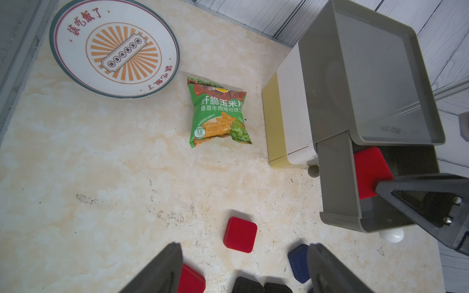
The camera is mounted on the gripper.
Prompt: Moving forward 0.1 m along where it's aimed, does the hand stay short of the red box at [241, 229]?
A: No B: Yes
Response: B

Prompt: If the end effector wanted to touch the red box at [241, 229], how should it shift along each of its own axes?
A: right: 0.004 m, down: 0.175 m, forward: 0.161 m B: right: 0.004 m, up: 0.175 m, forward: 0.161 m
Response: A

